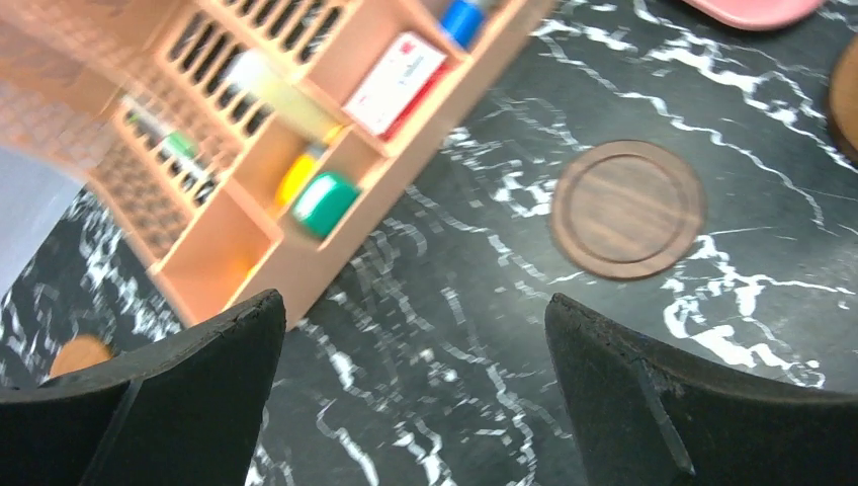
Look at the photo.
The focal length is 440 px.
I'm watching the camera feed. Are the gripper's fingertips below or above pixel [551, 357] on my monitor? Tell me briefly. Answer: The gripper's fingertips appear above pixel [551, 357] in the shot.
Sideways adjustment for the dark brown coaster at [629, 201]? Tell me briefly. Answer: About 134 mm right.
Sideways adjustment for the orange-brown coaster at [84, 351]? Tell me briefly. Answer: About 325 mm left.
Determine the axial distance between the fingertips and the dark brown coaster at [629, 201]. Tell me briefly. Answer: 115 mm along the approach axis.
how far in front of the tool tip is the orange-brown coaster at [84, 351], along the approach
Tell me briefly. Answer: Roughly 108 mm.
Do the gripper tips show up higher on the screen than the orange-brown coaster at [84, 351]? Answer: Yes.
